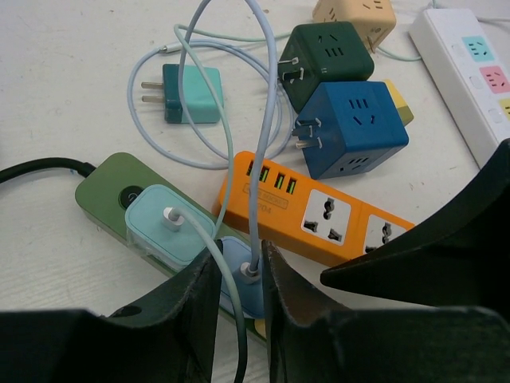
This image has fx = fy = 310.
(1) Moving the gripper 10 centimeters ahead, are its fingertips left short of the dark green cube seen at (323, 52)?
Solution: Yes.
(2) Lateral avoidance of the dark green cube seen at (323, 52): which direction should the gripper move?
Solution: left
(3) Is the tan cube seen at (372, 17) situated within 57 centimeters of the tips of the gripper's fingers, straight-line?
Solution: Yes.
